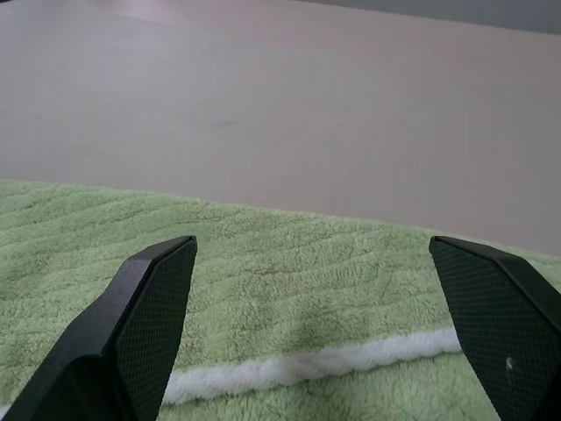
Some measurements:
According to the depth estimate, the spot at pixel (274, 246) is 17.0 cm from the camera.
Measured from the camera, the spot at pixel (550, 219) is 18.5 cm away.
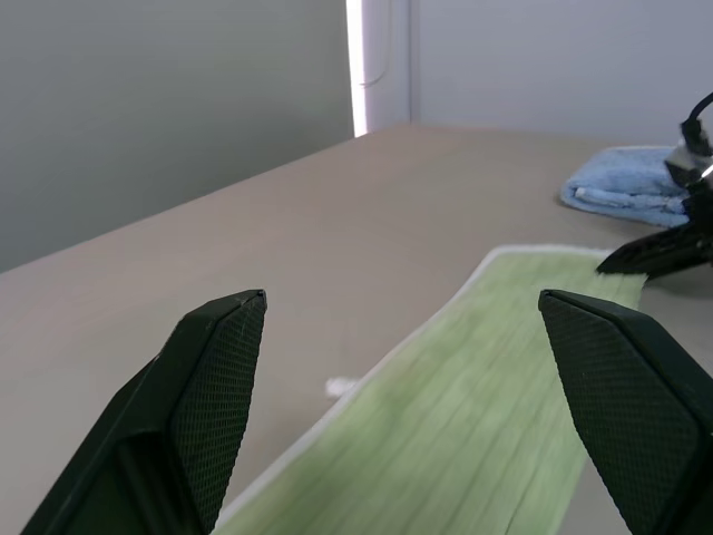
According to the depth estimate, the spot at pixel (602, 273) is 33.7 cm from the camera.
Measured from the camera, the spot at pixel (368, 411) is 24.4 cm away.
